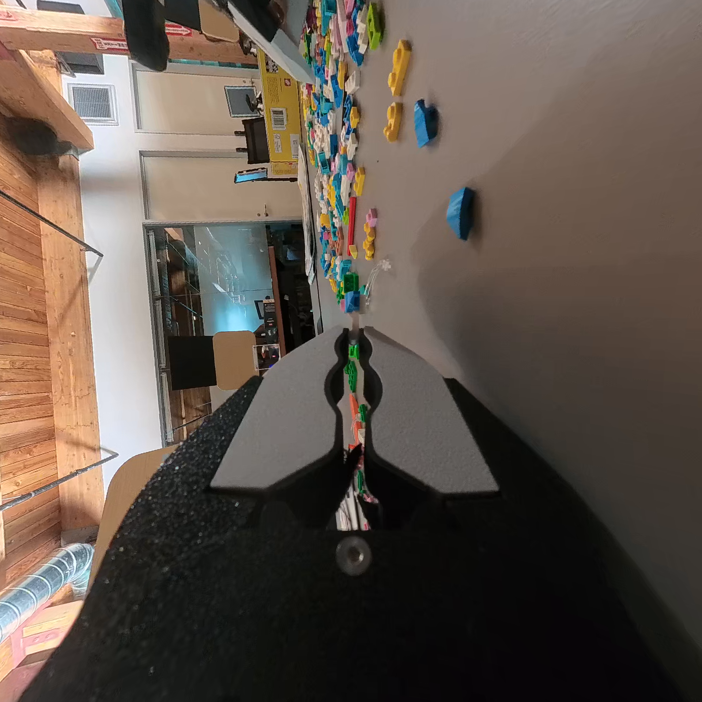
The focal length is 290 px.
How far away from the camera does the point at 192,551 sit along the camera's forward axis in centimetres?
5.3

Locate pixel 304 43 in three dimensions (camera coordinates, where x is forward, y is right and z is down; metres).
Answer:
(0.350, -0.055, -0.366)

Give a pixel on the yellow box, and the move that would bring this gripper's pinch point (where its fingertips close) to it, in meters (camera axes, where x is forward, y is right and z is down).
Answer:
(283, 114), offset (0.379, -0.121, -0.411)

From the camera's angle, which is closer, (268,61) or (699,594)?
(699,594)

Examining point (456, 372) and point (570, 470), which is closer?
point (570, 470)

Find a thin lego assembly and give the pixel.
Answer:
[351,374]

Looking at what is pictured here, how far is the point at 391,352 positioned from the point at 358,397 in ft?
0.648

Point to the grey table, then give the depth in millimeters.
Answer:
(569,265), 64 millimeters

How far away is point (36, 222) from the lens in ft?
11.103

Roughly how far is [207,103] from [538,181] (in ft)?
18.385

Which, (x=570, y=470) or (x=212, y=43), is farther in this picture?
(x=212, y=43)

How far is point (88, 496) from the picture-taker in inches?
129.59

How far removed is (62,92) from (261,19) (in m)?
5.657

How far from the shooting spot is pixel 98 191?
366.6cm

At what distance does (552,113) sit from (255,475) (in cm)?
10.3

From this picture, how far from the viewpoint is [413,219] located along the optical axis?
13.4 centimetres

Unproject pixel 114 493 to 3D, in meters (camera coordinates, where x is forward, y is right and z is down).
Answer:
(0.472, -0.379, 0.228)

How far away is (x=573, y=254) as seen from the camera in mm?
63

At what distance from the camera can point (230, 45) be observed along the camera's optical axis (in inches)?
107.96

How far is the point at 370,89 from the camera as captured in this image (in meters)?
0.171
